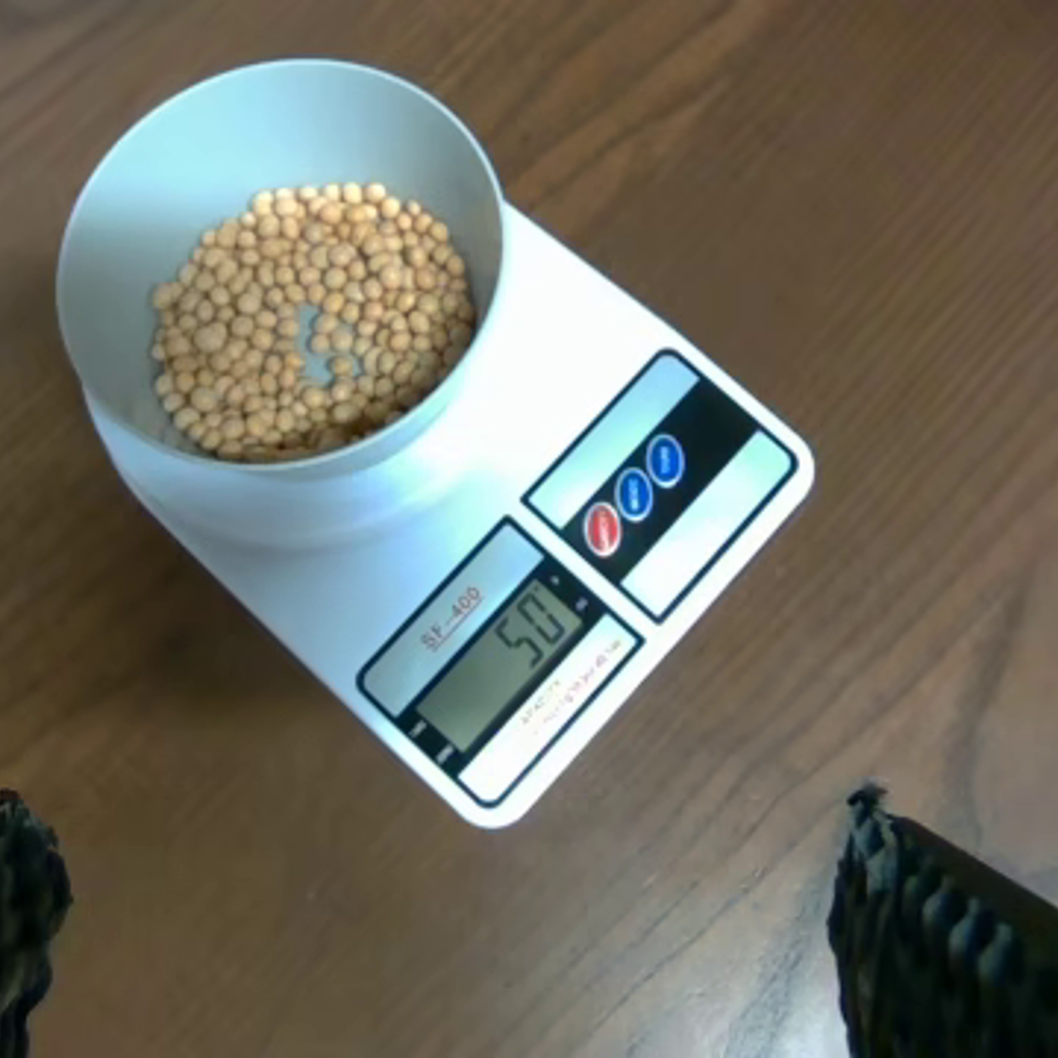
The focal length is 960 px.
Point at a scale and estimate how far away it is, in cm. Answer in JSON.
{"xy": [580, 324], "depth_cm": 30.1}
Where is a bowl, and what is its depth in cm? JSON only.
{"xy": [107, 221], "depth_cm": 27.0}
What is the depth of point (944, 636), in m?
0.287
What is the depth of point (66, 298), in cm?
25.0
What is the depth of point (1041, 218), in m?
0.319
